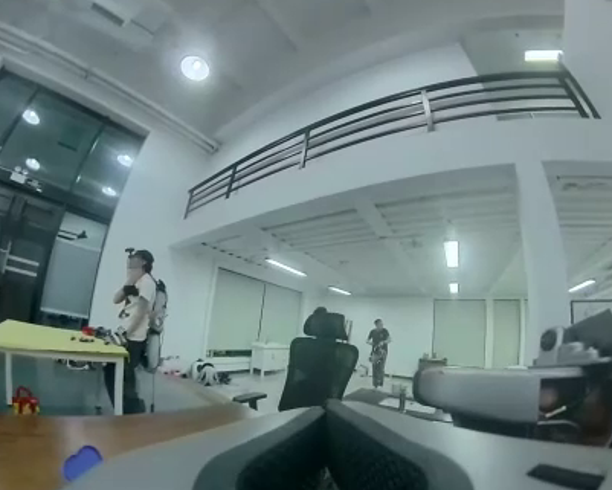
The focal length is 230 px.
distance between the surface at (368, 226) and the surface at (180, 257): 3.60 m
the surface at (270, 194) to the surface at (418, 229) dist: 2.02 m
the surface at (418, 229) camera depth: 3.03 m
